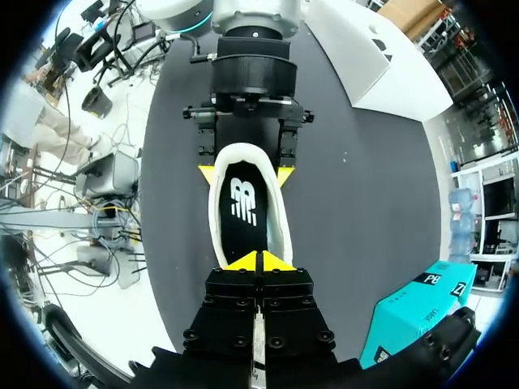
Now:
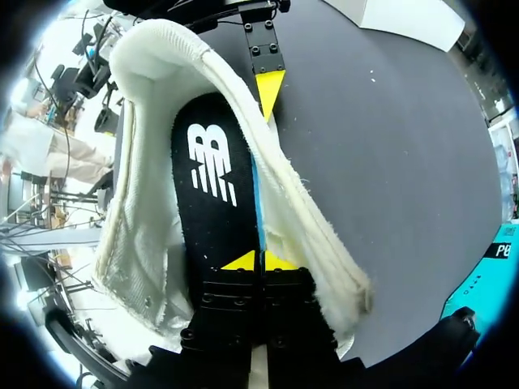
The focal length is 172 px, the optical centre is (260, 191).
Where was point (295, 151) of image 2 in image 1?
[286, 205]
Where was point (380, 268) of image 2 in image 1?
[324, 273]
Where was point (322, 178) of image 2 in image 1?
[298, 222]
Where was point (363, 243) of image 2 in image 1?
[315, 258]
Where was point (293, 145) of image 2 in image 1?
[285, 201]
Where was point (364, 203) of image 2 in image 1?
[318, 237]
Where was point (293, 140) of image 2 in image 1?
[286, 198]
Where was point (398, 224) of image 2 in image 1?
[337, 250]
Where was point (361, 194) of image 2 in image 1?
[317, 233]
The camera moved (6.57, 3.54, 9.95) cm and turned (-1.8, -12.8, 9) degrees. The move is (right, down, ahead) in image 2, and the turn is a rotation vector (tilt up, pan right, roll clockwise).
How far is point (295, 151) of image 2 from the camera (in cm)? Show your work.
In image 1: (286, 205)
Lens distortion: small
With the camera's turn undone = (286, 205) rotated by (1.8, 12.8, -9) degrees = (329, 193)
Shift in y = 193 − 151 = 42 px
Pixels from centre = 193 − 191 = 2 px
Depth = (focal length × move down − pixels from centre × move ahead) / shift = (172 × 3.54 − 2 × 9.95) / 42 = (608.88 − 19.9) / 42 = 588.98 / 42 = 14.0 cm
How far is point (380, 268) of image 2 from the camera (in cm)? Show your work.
In image 1: (324, 273)
Lens distortion: too large to triangulate
Estimated depth ≈ 11.3 cm
